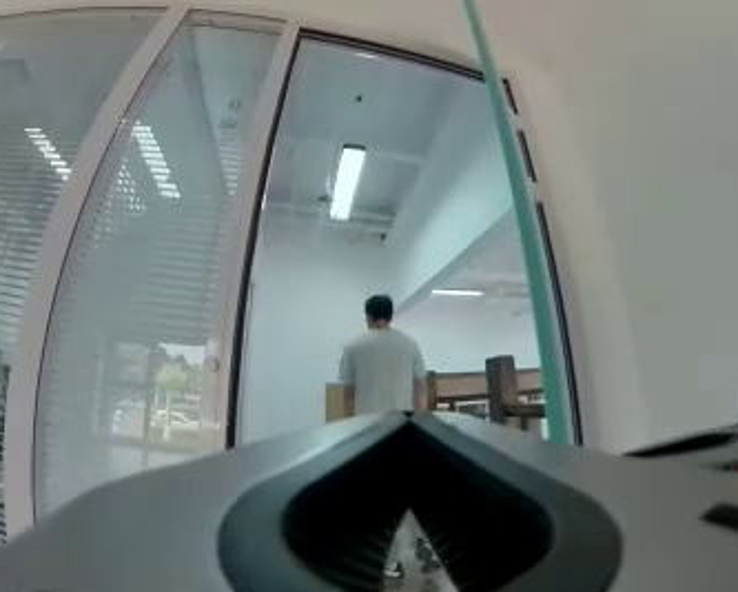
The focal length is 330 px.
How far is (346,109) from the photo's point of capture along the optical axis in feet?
9.64

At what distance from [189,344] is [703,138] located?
1.43 m

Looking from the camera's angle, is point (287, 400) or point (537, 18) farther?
point (287, 400)

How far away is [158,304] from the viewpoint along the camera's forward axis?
2.278ft

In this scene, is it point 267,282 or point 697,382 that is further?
point 267,282

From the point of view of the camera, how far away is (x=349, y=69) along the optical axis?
99.38 inches

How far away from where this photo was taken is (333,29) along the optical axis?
1.01 m

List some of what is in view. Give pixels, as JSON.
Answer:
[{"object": "person", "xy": [377, 360]}]

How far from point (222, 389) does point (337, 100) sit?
2.97m

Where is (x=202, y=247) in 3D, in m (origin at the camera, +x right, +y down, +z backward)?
(-0.388, -0.105, -0.744)

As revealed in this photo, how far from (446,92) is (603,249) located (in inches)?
96.86

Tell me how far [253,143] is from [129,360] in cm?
61.1

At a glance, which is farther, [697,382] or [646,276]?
[646,276]

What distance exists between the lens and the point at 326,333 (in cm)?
436.5

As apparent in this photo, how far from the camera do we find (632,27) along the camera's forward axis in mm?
777

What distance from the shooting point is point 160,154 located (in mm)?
773

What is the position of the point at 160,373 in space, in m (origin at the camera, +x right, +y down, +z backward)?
(-0.439, 0.171, -0.665)

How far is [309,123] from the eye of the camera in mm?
3108
